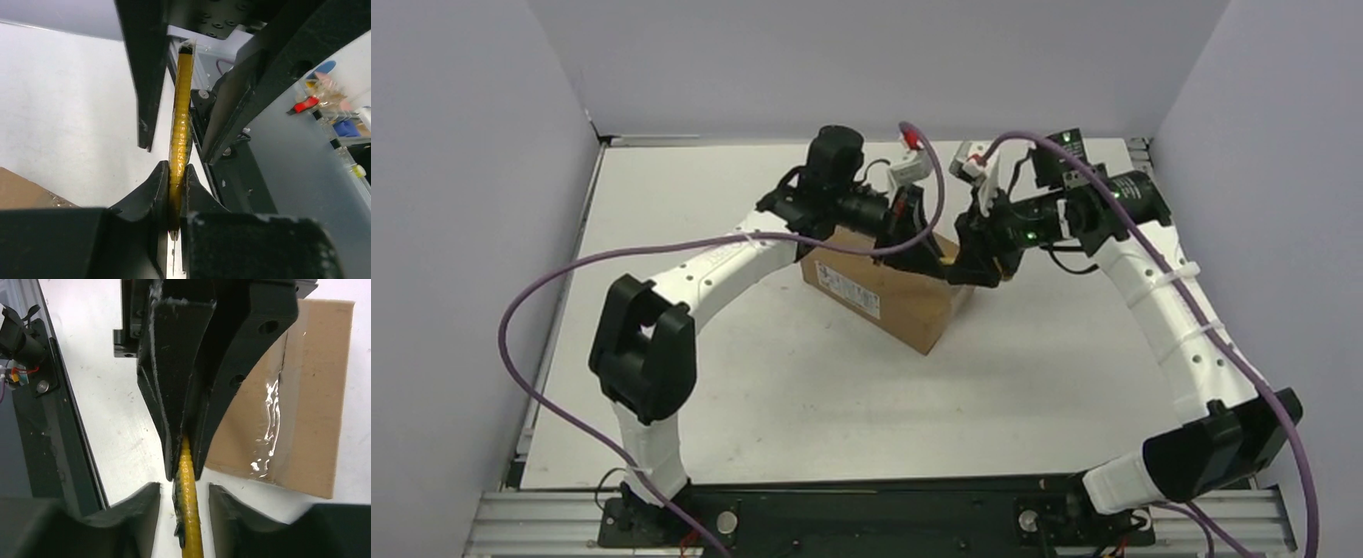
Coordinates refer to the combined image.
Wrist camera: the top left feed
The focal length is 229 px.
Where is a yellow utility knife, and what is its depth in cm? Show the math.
Pixel: (183, 116)
Opposite edges: (170, 139), (191, 140)
Size in the image = √((191 − 170)² + (140 − 139)²) = 21 px
Real size ≈ 1.3 cm
Depth = focal length × real size ÷ size in the image = 229 × 1.3 ÷ 21 = 14.2 cm
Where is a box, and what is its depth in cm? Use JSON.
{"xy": [26, 188], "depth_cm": 24.1}
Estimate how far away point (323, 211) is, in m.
0.575
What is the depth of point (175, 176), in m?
0.121
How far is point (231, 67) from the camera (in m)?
0.735
